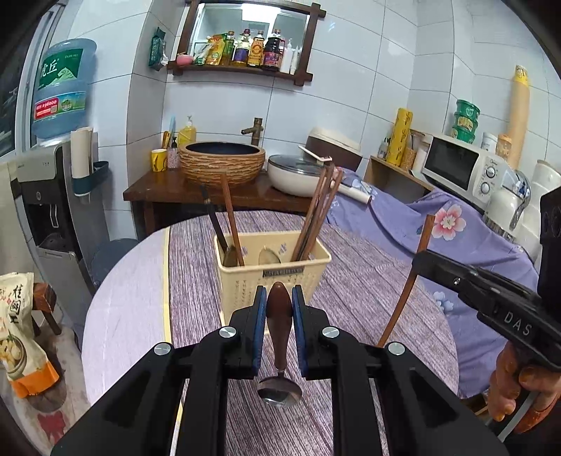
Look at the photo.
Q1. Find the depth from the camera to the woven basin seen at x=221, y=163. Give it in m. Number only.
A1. 0.74

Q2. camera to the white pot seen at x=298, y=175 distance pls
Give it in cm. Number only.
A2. 79

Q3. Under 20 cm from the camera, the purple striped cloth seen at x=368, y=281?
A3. nope

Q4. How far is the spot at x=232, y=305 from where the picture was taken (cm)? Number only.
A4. 26

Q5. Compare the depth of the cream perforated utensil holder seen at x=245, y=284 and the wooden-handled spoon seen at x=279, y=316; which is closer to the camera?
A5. wooden-handled spoon

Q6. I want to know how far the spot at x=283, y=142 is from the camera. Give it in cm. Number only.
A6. 114

